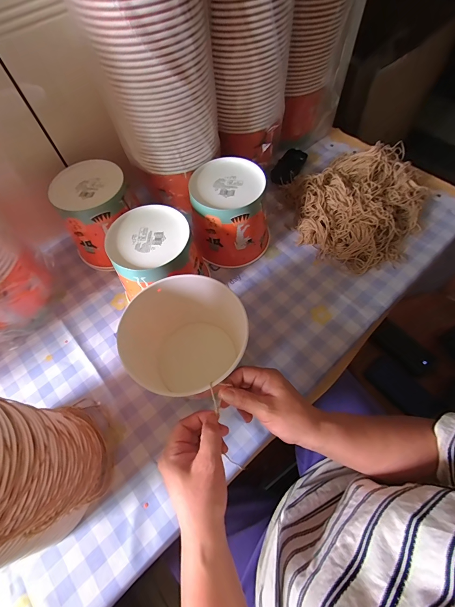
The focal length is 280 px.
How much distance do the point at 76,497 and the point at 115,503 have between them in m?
0.06

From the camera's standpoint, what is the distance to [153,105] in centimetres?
40.2

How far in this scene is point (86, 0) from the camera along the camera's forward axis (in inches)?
12.00

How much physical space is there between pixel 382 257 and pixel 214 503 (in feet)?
1.58

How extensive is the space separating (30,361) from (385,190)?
29.83 inches

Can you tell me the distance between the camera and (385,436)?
333 millimetres

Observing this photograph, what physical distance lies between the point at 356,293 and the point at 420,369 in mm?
383

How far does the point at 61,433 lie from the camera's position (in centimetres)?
34.4

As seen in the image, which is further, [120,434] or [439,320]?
[439,320]

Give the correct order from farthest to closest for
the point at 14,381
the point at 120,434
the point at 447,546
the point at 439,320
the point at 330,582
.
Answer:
1. the point at 439,320
2. the point at 14,381
3. the point at 120,434
4. the point at 330,582
5. the point at 447,546

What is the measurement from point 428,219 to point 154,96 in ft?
1.88

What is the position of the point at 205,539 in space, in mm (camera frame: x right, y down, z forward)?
(-20, 220, 264)

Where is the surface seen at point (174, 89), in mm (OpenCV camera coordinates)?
(-73, -295, 390)

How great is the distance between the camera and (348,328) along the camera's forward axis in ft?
1.60

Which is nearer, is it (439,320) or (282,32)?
(282,32)

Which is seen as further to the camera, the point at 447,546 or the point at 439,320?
the point at 439,320

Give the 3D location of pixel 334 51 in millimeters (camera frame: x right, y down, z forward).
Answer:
(214, -501, 563)

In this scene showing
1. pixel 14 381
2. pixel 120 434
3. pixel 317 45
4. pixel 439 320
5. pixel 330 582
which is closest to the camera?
pixel 330 582

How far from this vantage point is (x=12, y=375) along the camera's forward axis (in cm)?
48.5

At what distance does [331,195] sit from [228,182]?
8.21 inches

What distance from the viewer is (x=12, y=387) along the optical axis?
47.4 cm

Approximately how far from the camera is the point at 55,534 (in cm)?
32.9

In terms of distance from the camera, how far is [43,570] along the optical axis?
357 mm
